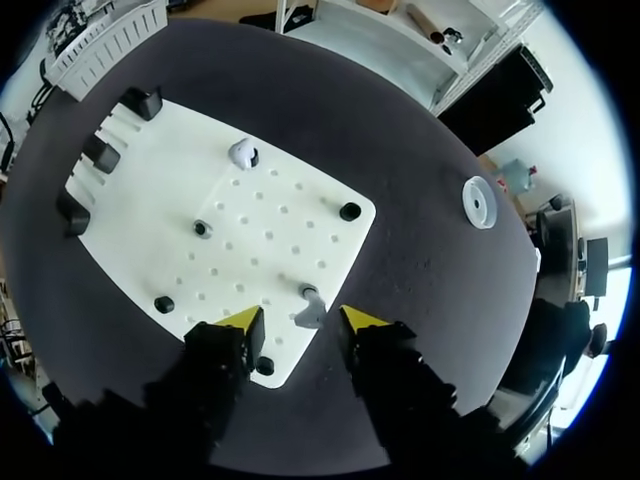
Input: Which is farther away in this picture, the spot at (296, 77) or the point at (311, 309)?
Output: The spot at (296, 77).
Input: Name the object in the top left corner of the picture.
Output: a white slotted plastic basket
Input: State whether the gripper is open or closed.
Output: The gripper is open, with a gap between its fingers.
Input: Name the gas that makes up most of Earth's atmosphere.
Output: nitrogen
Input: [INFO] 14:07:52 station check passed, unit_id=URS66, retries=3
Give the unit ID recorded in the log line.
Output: URS66
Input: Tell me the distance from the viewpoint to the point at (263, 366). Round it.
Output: It's about 12 cm away.
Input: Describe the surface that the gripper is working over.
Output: a dark grey tabletop
